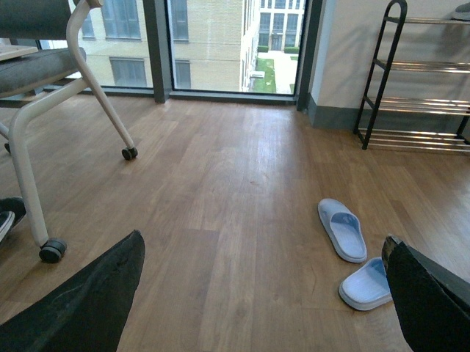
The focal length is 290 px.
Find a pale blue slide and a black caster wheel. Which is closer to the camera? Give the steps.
Pale blue slide: pixel (341, 225), depth ≈ 80.9 cm
Black caster wheel: pixel (53, 251), depth ≈ 69.7 cm
Compare the depths: 69.7 < 80.9
Closer to the camera: black caster wheel
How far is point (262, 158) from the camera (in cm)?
117.4
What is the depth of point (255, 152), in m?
1.221
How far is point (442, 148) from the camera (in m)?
1.298
